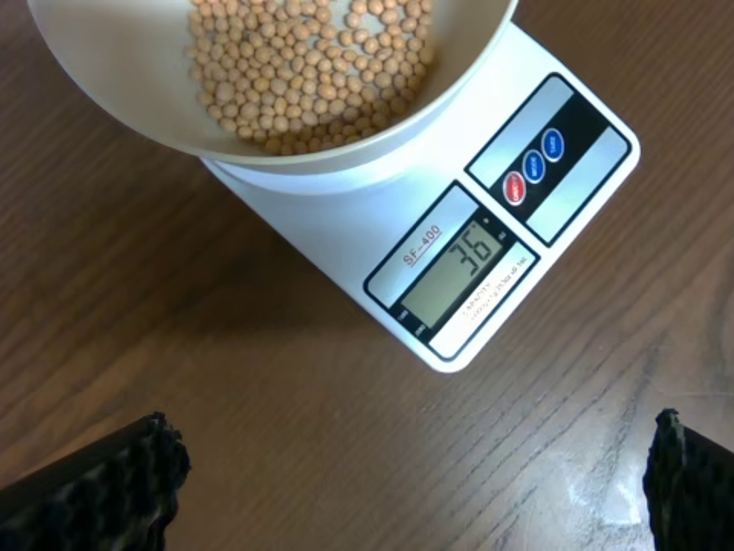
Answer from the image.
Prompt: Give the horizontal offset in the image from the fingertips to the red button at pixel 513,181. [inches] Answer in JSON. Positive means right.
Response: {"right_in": 1.8}

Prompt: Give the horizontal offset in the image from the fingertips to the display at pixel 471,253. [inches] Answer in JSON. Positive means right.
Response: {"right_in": 1.0}

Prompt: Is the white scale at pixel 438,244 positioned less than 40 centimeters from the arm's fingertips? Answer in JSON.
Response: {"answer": true}

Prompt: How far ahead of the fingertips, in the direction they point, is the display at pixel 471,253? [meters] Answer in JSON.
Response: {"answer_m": 0.148}

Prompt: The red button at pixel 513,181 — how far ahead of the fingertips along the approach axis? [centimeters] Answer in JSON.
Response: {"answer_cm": 16.7}

